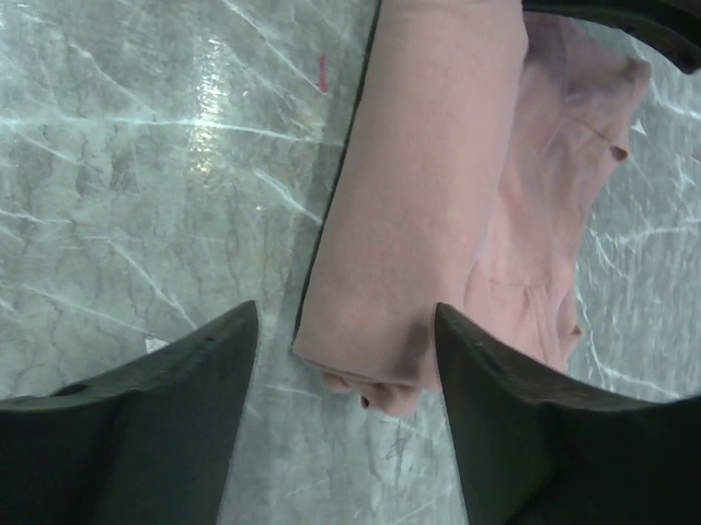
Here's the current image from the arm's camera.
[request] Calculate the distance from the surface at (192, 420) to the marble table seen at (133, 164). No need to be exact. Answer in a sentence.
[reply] They're about 11 centimeters apart.
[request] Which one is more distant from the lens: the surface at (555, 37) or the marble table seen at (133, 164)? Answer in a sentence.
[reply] It would be the surface at (555, 37).
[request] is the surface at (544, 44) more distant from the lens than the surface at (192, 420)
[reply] Yes.
